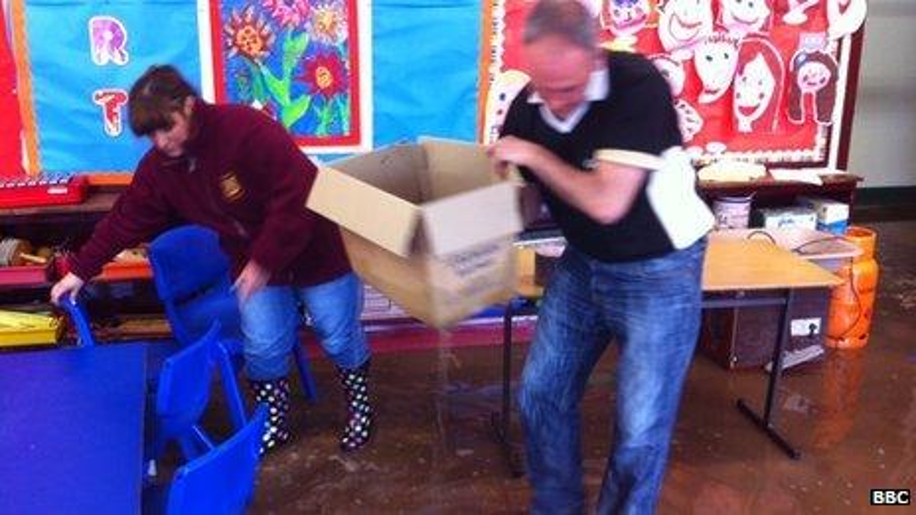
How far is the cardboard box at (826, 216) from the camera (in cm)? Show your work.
Endpoints: (799, 202), (849, 215)
Physical size ~ 24.2 cm
Size in pixels = sqrt((849 - 799)**2 + (215 - 202)**2) = 52 px
Focal length ~ 870 px
Depth = focal length * physical size / size in pixels = 870 * 24.2 / 52 = 404.9 cm
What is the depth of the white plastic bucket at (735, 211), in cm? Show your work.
Endpoints: (712, 207), (752, 207)
Physical size ~ 18.1 cm
Size in pixels = 752 - 712 = 40 px
Depth = focal length * physical size / size in pixels = 870 * 18.1 / 40 = 393.7 cm
